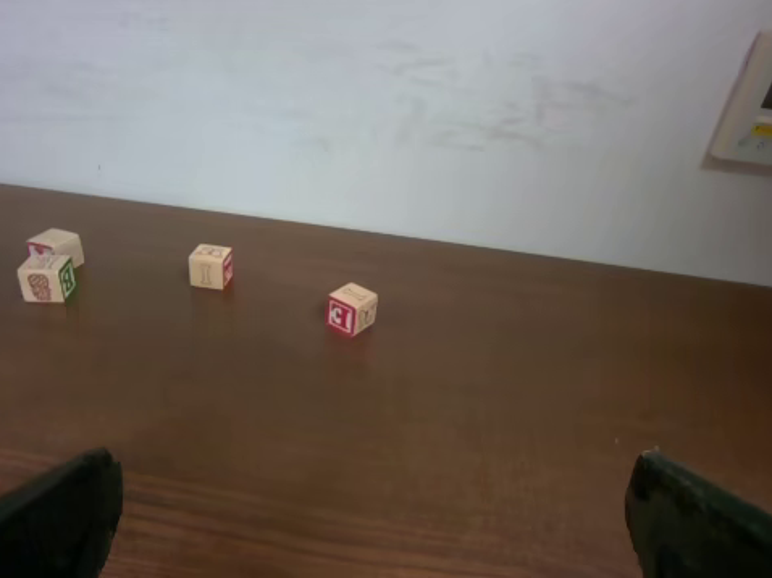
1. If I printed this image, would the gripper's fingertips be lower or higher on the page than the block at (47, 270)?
Lower.
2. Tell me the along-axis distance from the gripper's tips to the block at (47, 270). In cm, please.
Roughly 31.0cm.
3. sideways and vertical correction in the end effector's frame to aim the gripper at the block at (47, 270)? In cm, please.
Left 26.1cm; down 9.0cm.
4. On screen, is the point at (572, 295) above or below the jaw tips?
Above.
